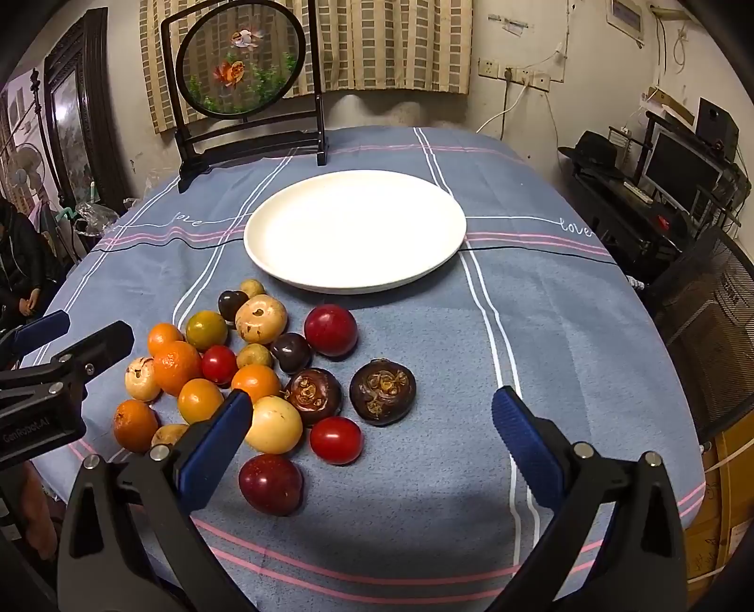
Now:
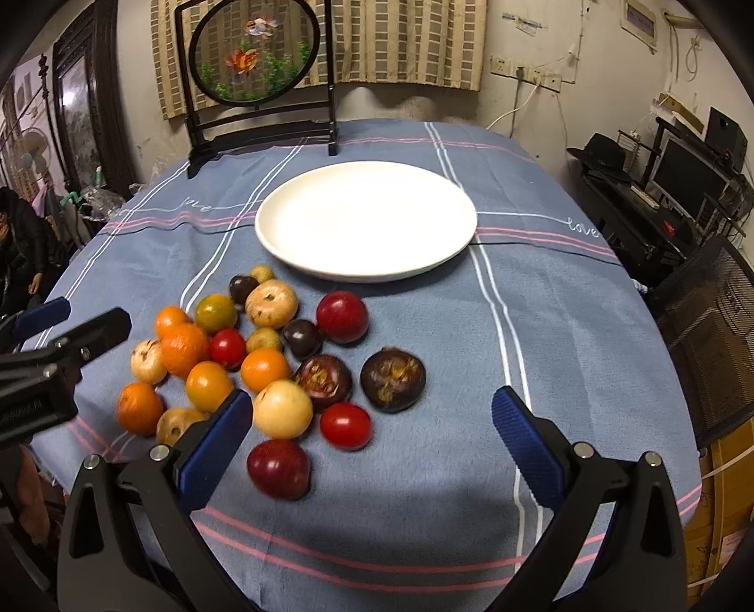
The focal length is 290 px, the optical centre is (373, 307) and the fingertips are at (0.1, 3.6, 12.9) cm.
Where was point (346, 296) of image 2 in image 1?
[333, 309]
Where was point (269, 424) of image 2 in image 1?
[259, 440]
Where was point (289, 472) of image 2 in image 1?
[280, 487]
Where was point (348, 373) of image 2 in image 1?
[337, 387]
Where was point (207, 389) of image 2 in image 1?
[199, 405]
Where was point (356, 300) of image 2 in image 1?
[344, 312]
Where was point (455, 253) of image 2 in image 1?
[445, 260]
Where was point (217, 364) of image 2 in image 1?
[209, 381]
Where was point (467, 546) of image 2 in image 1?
[461, 556]
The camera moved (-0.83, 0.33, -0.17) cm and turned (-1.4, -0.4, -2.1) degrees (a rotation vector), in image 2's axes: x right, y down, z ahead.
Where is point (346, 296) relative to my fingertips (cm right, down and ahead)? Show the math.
Match in image 1: (333, 309)
Lens distortion: small
With the camera's turn undone = (333, 309) rotated by (1.4, 0.4, 2.1) degrees = (335, 300)
Shift in x = 335 - 346 = -11 px
Pixels from centre = 335 - 373 = -38 px
Depth = (focal length · move right - pixels from centre · move ahead) / shift = (290 · (-0.83) - (-38) · (-0.17)) / (-11) = (-240.7 - 6.46) / (-11) = -247.16 / (-11) = 22.5 cm
Right of the camera = (x - centre x) · depth / focal length = (346 - 373) · 22.5 / 290 = -2.1 cm
Down from the camera = (y - centre y) · depth / focal length = (296 - 307) · 22.5 / 290 = -0.9 cm
From the fingertips = (right, down, depth) - fingertips = (-2.1, -0.9, 22.5) - (0.1, 3.6, 12.9) = (-2.2, -4.5, 9.6) cm
Between the fingers? no
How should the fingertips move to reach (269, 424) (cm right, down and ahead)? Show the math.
Match in image 1: (259, 440)
Lens distortion: too large to triangulate
Depth by eye ≈ 15.6 cm
Right of the camera ≈ -6.3 cm
Down from the camera ≈ 7.0 cm
From the fingertips = (right, down, depth) - fingertips = (-6.3, 7.0, 15.6) - (0.1, 3.6, 12.9) = (-6.4, 3.4, 2.7) cm
Between the fingers? no
